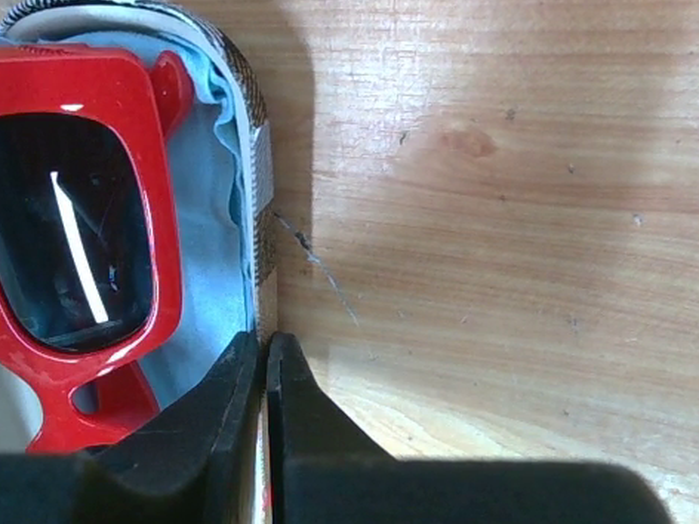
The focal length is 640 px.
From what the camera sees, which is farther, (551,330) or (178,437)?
(551,330)

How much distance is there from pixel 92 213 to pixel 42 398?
0.148 ft

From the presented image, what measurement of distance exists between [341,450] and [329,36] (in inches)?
2.87

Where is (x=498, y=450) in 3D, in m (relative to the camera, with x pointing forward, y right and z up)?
(0.144, 0.033, -0.042)

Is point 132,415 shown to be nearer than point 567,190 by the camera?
No

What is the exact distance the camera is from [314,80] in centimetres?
11.9

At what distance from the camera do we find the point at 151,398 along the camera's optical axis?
143 mm

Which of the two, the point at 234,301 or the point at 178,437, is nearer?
the point at 178,437

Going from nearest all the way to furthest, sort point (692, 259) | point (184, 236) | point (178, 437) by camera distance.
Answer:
point (178, 437), point (692, 259), point (184, 236)

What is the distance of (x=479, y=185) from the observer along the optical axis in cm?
11.7

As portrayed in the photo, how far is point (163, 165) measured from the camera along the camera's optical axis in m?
0.114

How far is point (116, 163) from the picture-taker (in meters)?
0.114

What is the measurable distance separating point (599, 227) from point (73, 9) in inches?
4.07

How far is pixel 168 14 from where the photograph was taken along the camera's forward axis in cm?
11.1

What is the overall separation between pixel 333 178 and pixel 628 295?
0.190 ft

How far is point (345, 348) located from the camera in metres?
0.147

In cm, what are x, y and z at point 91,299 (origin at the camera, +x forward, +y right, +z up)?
(12.6, -5.3, -0.8)

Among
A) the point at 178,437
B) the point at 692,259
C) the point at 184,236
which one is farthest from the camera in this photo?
the point at 184,236

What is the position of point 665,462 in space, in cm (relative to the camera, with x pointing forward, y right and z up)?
(13.0, 6.2, -3.9)

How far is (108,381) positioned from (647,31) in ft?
0.399

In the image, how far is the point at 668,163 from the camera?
0.104 metres

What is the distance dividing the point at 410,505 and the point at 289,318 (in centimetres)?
11.9

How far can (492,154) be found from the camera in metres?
0.114
